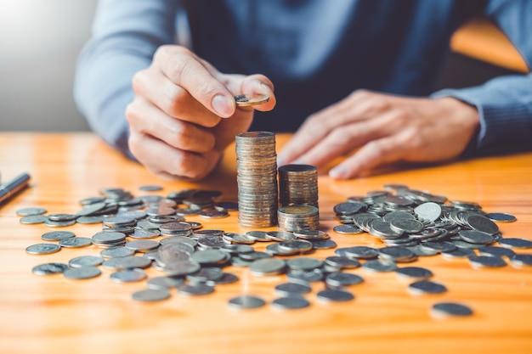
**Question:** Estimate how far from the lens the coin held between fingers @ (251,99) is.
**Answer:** 0.685 metres

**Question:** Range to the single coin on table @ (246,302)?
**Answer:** 0.518 metres

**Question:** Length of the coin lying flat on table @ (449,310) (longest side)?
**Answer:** 0.023 metres

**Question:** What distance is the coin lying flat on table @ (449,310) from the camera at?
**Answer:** 0.503 metres

